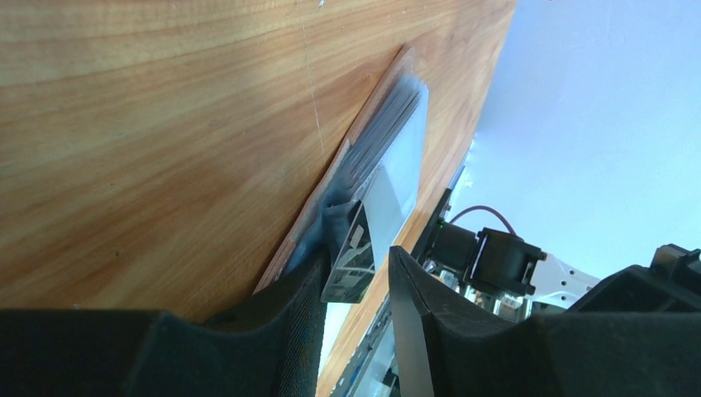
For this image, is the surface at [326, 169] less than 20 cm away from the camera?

yes

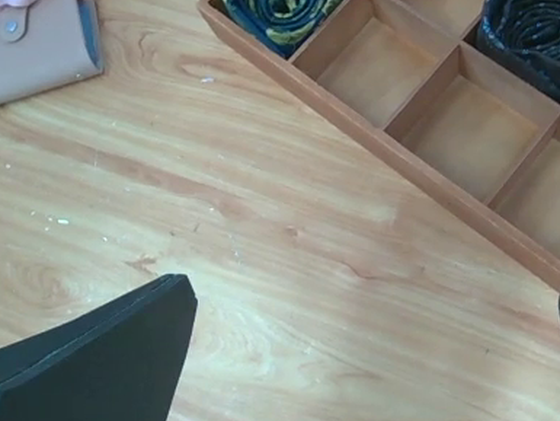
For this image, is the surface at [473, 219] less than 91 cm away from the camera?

yes

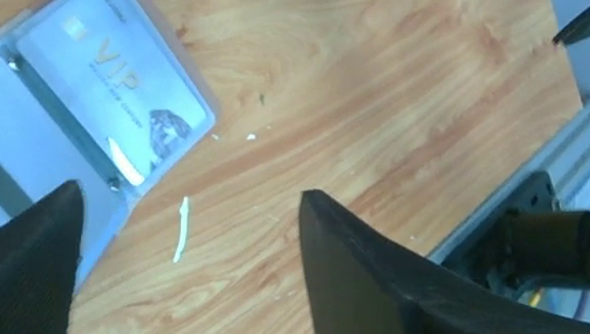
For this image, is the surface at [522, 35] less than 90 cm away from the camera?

yes

